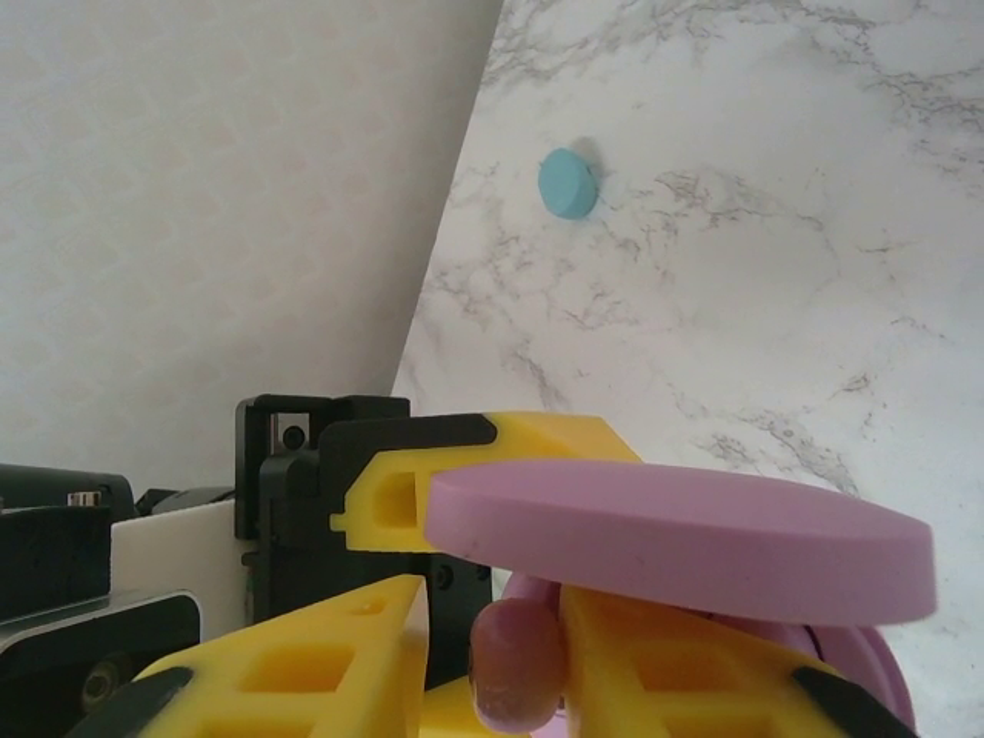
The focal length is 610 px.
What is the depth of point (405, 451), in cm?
11.7
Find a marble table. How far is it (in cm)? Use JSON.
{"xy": [738, 232], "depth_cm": 38.0}
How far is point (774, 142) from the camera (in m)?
0.37
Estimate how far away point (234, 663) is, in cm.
6.6
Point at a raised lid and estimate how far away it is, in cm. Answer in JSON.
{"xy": [675, 538], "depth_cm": 5.5}
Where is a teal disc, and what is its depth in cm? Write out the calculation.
Position in the image: (568, 183)
Edge pixels: (568, 148), (568, 219)
Size in pixels = 219 - 148 = 71 px
Real size ~ 5.6 cm
Distance from the camera = focal length * real size / size in pixels = 610 * 5.6 / 71 = 48.1 cm
